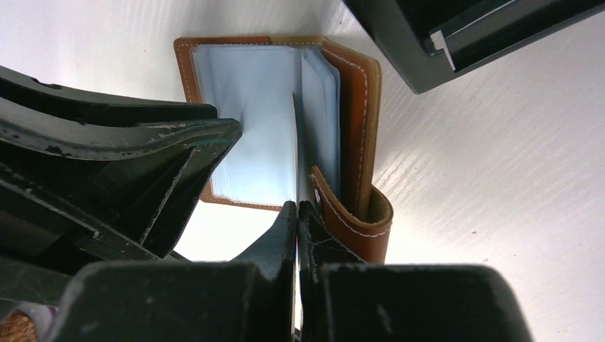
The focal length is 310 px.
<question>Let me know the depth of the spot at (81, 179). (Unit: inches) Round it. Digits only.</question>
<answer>4</answer>
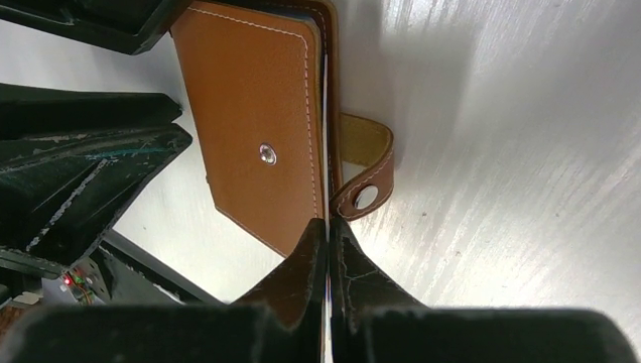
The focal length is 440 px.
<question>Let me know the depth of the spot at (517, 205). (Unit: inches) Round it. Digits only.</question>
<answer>6</answer>
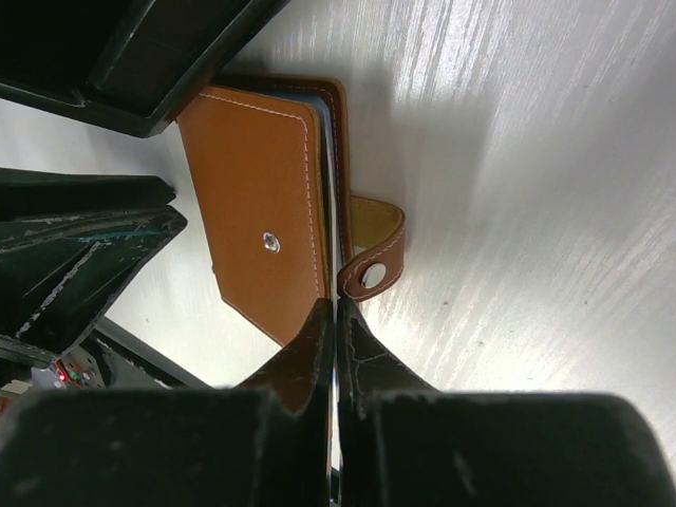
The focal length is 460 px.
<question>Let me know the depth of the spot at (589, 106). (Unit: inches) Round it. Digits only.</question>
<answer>5</answer>
